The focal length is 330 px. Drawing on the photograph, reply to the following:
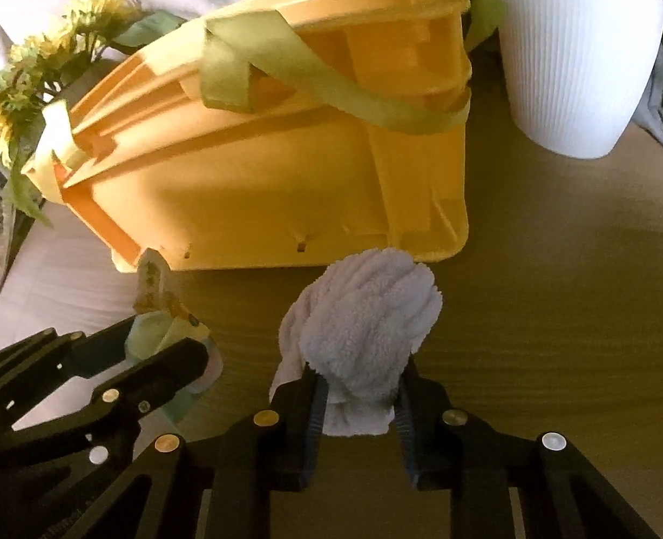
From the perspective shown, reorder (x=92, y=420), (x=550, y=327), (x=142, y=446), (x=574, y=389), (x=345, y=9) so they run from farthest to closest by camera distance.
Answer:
(x=345, y=9) > (x=142, y=446) > (x=550, y=327) > (x=574, y=389) > (x=92, y=420)

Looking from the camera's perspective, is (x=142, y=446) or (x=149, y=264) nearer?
(x=149, y=264)

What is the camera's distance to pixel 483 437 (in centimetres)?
6.6

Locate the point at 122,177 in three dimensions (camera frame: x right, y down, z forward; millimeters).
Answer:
(-127, -54, 167)

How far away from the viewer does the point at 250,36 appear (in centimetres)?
7.8

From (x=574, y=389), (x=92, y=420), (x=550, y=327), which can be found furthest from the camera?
(x=550, y=327)

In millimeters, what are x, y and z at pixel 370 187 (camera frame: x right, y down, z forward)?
(19, -40, 158)

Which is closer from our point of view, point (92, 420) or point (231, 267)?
point (92, 420)

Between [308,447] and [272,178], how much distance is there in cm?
12.7

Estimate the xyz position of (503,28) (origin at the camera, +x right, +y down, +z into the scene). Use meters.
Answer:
(0.115, -0.167, 0.162)

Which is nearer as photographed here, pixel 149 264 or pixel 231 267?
pixel 149 264

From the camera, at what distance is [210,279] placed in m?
0.23

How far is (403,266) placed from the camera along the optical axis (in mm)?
111

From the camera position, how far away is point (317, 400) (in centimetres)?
8.8

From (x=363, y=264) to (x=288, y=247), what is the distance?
97 mm

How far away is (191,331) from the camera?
135 mm

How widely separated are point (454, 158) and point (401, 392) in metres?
0.12

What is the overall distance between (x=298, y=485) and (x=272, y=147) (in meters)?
0.13

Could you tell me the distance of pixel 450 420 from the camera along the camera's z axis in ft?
0.24

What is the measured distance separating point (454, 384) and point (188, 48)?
338 mm

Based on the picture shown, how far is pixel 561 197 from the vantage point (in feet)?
0.62

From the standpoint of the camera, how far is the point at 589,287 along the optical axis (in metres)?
0.15

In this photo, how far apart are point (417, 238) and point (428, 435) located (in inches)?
4.84
